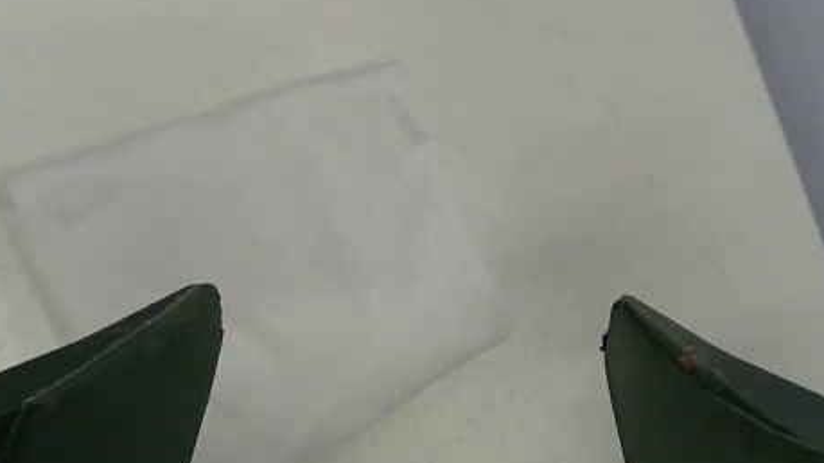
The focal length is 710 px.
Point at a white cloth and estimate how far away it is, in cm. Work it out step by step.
Pixel: (300, 198)
Edge pixels: (192, 119), (336, 446)
Size in the image = sqrt((336 - 192)**2 + (446 - 119)**2) = 357 px
True size ~ 19.9 cm
Distance from the camera = focal length * true size / size in the image = 710 * 19.9 / 357 = 39.6 cm
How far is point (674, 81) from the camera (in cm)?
64.3
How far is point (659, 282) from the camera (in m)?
0.564
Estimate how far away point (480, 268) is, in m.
0.472
